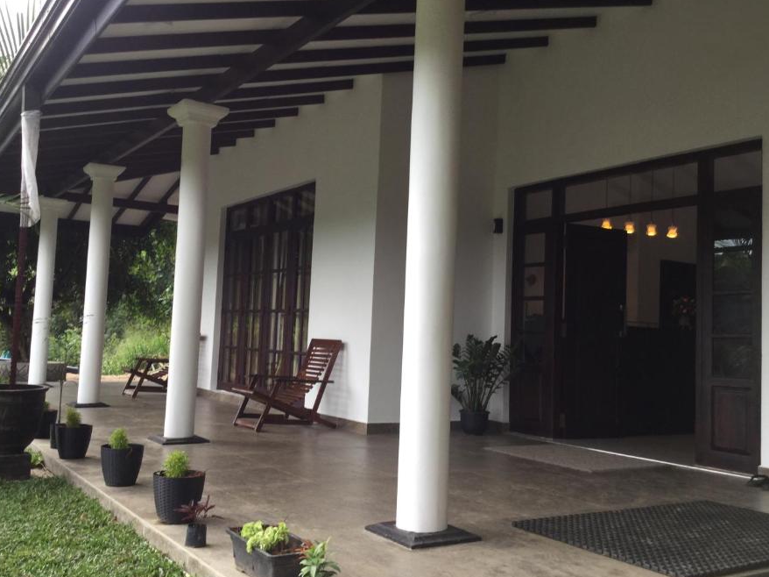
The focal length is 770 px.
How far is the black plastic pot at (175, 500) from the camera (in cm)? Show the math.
Endpoints: (162, 470), (162, 523)
Physical size ≈ 25.9 cm
Size in the image = 523 - 470 = 53 px
Distance from the camera = focal length × physical size / size in the image = 770 × 25.9 / 53 = 376.3 cm
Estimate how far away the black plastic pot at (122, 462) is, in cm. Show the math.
Endpoints: (129, 443), (129, 486)
Physical size ≈ 25.4 cm
Size in the image = 486 - 443 = 43 px
Distance from the camera = focal length × physical size / size in the image = 770 × 25.4 / 43 = 454.8 cm
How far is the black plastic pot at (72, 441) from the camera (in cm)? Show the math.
Endpoints: (55, 437), (91, 437)
Physical size ≈ 25.3 cm
Size in the image = 91 - 55 = 36 px
Distance from the camera = focal length × physical size / size in the image = 770 × 25.3 / 36 = 541.1 cm
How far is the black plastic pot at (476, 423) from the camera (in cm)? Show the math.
Endpoints: (459, 422), (488, 422)
Physical size ≈ 28.1 cm
Size in the image = 488 - 459 = 29 px
Distance from the camera = focal length × physical size / size in the image = 770 × 28.1 / 29 = 746.1 cm
